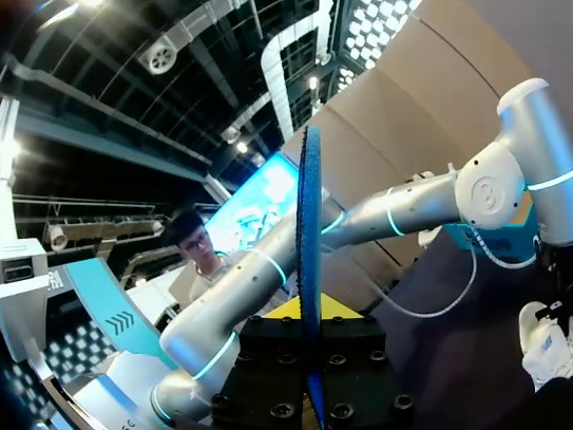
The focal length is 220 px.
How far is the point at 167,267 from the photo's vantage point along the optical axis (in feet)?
19.864

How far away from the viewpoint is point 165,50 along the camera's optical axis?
259.4 cm

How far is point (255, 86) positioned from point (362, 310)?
5.822 meters

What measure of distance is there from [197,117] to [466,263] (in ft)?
19.981

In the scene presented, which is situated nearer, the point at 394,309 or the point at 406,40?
the point at 394,309

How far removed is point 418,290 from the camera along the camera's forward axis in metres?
0.706

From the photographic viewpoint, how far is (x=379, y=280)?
6.515 feet

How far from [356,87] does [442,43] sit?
1.045m

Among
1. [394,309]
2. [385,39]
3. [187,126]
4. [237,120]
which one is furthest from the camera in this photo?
[237,120]

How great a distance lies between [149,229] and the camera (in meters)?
5.951

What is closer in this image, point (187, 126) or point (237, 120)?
point (187, 126)

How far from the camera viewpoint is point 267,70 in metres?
4.392

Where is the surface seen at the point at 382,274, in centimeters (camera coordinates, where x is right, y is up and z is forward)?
(93.0, -58.7, 198.3)

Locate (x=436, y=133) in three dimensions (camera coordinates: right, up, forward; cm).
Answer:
(155.5, 87.1, 184.2)

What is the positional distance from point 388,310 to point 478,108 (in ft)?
7.004

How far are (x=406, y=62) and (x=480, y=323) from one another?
7.670 feet

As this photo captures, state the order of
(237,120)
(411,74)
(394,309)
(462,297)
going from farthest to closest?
(237,120) → (411,74) → (394,309) → (462,297)

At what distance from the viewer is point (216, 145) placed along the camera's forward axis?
643.3cm

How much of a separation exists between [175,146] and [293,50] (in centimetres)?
390.9

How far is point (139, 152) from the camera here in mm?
4225

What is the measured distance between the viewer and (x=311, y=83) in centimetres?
551.6

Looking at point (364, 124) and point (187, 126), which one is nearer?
point (364, 124)

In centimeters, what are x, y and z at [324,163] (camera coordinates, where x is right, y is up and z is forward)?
(34.8, 48.2, 200.8)
